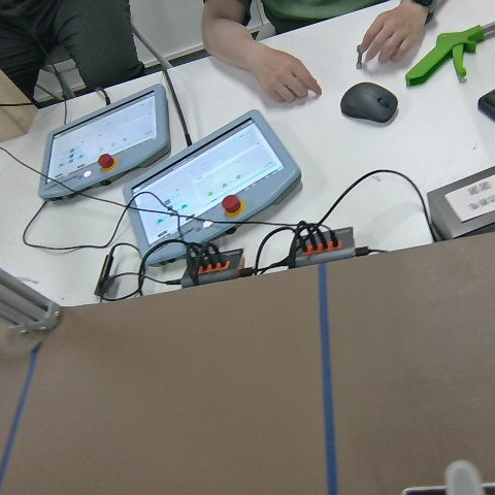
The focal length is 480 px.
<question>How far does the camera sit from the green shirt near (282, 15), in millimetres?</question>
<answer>1141</answer>
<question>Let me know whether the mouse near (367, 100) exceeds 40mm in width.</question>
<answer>yes</answer>
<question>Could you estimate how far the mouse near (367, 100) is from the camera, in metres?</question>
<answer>0.807</answer>
